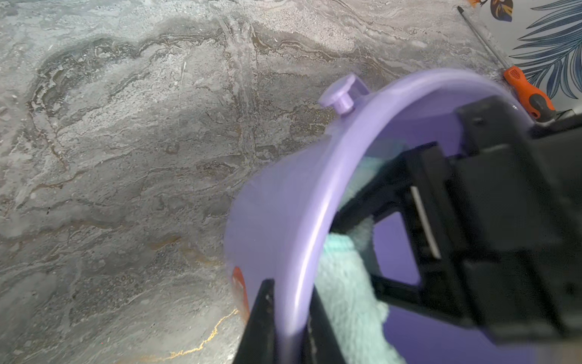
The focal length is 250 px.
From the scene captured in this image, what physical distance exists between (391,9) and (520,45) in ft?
1.030

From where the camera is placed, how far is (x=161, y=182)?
0.253 m

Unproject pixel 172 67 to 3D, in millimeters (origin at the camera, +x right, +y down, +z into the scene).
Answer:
(-133, -121, 273)

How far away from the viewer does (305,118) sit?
0.313 m

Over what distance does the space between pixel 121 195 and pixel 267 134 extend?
0.509ft

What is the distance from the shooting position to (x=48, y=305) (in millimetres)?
220

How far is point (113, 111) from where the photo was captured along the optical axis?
9.83 inches

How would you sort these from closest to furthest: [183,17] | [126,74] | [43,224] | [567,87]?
[43,224]
[126,74]
[183,17]
[567,87]

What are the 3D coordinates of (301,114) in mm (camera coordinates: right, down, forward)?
(13, -81, 313)

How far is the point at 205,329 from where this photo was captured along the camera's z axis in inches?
9.65

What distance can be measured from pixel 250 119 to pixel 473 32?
0.466 meters

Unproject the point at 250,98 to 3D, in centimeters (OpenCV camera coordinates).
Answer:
(-4.8, -9.4, 29.5)

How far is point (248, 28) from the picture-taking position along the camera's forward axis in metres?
0.310

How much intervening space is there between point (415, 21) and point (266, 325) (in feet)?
1.650

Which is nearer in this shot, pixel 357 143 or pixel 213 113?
pixel 357 143

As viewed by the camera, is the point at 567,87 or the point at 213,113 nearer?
the point at 213,113

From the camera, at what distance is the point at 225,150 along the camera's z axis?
276 mm

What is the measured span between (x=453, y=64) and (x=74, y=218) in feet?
1.809

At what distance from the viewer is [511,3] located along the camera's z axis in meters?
0.475

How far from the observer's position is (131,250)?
23.9 cm

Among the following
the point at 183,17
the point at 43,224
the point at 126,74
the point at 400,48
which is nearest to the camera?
the point at 43,224

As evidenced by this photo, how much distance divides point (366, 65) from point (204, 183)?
274mm

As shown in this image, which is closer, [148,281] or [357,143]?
[357,143]
